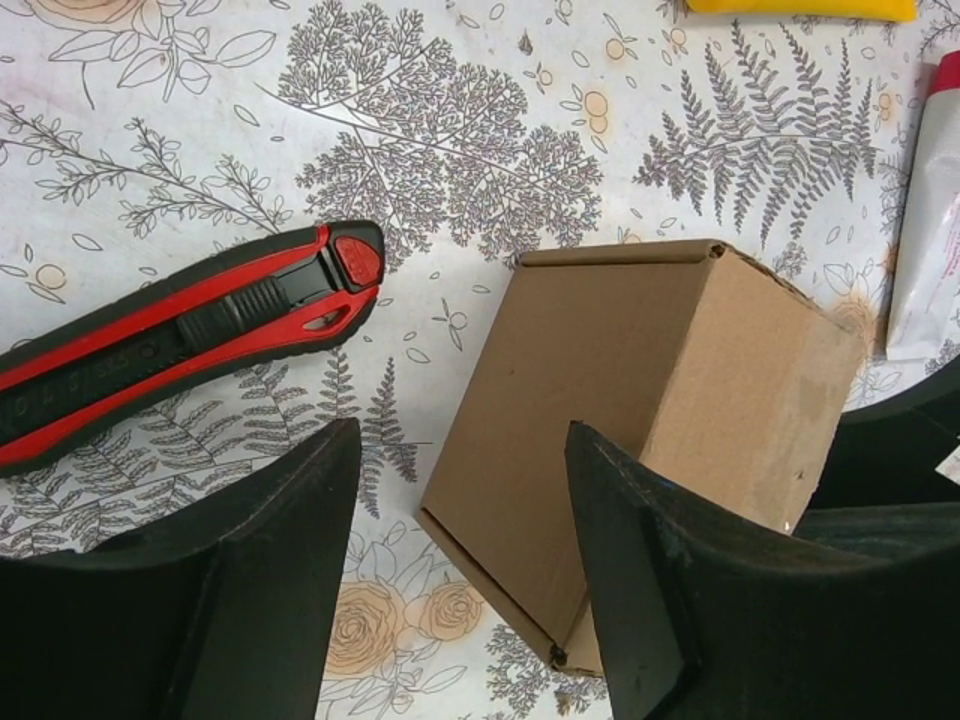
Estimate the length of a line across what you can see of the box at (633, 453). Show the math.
Physical size ≈ 11.6 cm
Edge pixels: (468, 386), (797, 520)
Apparent size = √((797 - 468)² + (520 - 386)²) = 355 px
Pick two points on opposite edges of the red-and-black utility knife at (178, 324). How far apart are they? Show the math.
Physical size ≈ 3.2 cm
Edge pixels: (161, 280), (202, 382)
Apparent size = √((202 - 161)² + (382 - 280)²) = 110 px
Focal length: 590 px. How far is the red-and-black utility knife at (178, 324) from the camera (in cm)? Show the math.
Depth = focal length · physical size / apparent size = 590 · 3.2 / 110 = 17.2 cm
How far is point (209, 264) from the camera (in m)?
0.175
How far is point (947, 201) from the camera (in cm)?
30.2
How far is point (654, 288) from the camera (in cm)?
15.4
